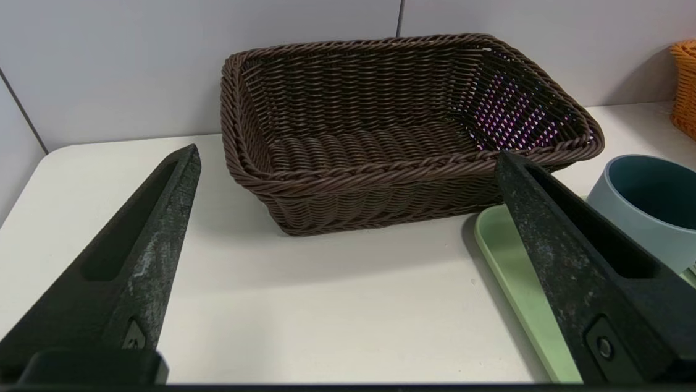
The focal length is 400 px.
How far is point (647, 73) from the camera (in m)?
0.497
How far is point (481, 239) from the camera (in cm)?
33.8
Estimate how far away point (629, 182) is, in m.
0.285
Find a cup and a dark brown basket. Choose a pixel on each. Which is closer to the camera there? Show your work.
Cup: at (649, 195), depth: about 28.5 cm
Dark brown basket: at (369, 125), depth: about 45.8 cm
Comparison: 28.5 < 45.8
Closer: cup
